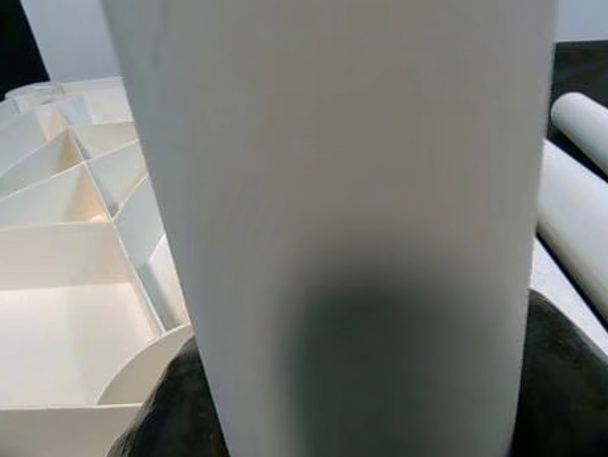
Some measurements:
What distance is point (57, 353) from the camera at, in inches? 8.2 inches
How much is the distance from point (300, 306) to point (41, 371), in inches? 7.2 inches
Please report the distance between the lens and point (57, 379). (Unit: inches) 7.6 inches
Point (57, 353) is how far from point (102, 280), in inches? 1.9 inches
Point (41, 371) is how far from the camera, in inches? 7.8 inches
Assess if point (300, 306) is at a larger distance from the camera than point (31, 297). no
